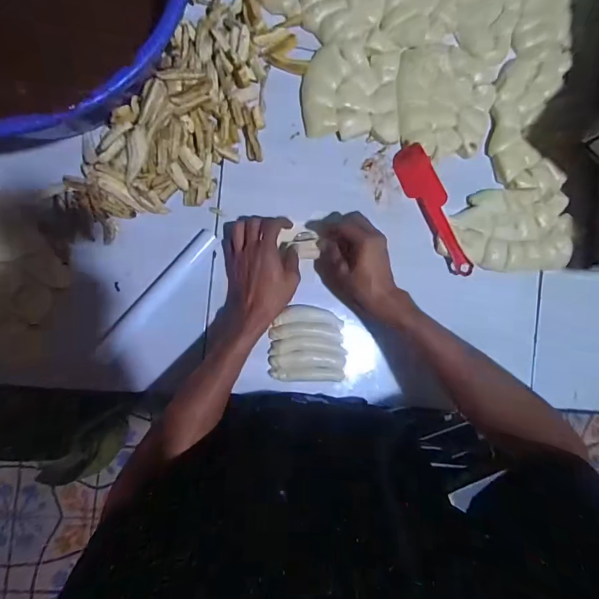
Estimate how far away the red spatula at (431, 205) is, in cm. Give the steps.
Opposite edges: (403, 145), (465, 276)
Physical size ≈ 21.0 cm
Apparent size = √((465 - 403)² + (276 - 145)²) = 145 px
Focal length ≈ 390 px
Depth = focal length × physical size / apparent size = 390 × 21.0 / 145 = 56.5 cm
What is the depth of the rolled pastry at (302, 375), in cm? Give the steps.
Opposite edges: (269, 375), (344, 375)
Physical size ≈ 10.5 cm
Apparent size = 344 - 269 = 75 px
Depth = focal length × physical size / apparent size = 390 × 10.5 / 75 = 54.6 cm
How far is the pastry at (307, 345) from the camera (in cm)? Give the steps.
Opposite edges: (269, 347), (343, 347)
Physical size ≈ 10.1 cm
Apparent size = 343 - 269 = 74 px
Depth = focal length × physical size / apparent size = 390 × 10.1 / 74 = 53.2 cm
